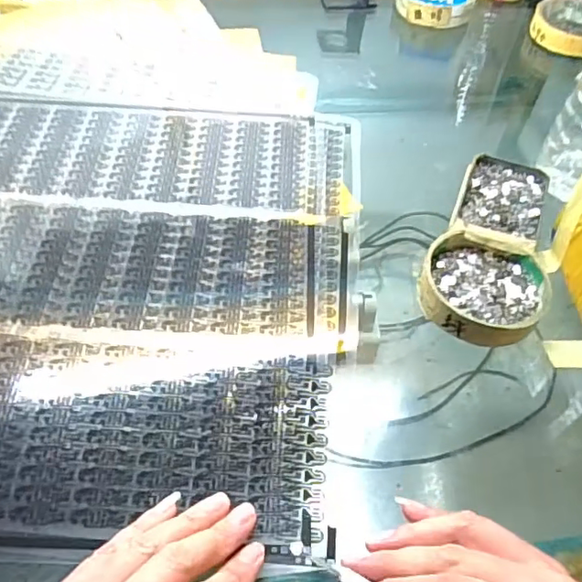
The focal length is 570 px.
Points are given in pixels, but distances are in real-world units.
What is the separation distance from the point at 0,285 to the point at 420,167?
21.80 inches

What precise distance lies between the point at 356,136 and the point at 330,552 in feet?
1.044

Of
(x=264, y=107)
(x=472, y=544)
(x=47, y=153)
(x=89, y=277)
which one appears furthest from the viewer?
(x=264, y=107)

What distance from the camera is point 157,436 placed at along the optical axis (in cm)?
30.0

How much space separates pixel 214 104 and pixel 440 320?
26.2 centimetres

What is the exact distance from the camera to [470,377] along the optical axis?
53.8 centimetres

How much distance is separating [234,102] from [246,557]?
1.180ft

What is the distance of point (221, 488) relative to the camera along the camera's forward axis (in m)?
0.288

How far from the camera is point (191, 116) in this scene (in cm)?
46.8

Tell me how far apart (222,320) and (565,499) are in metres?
0.353

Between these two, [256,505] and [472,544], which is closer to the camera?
[472,544]

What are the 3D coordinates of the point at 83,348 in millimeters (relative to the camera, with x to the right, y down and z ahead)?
(-118, 33, 324)

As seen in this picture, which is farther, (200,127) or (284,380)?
(200,127)

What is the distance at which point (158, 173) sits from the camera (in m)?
0.423

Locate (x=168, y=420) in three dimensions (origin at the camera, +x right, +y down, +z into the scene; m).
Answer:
(-0.066, 0.070, 0.303)

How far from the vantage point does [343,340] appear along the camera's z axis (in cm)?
33.6

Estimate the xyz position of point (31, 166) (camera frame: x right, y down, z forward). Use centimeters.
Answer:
(-18.8, -9.0, 42.2)

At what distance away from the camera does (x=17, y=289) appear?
1.148ft

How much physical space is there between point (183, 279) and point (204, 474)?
12.5 cm

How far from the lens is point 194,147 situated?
44.3cm

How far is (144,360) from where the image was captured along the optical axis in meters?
0.320

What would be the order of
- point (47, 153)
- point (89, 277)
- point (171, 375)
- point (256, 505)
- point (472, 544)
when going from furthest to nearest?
point (47, 153), point (89, 277), point (171, 375), point (256, 505), point (472, 544)

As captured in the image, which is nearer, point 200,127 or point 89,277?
point 89,277
